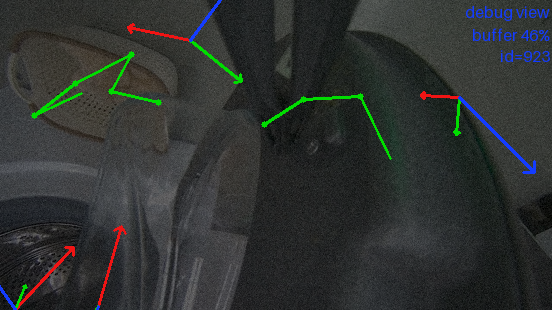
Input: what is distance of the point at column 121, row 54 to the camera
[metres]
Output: 0.401 m
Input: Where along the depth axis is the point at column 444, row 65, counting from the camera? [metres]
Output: 0.608 m
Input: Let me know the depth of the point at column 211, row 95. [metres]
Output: 0.617 m
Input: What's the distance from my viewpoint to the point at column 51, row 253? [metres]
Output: 0.577 m
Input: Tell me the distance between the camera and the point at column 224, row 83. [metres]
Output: 0.597 m
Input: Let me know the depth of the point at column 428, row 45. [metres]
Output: 0.575 m
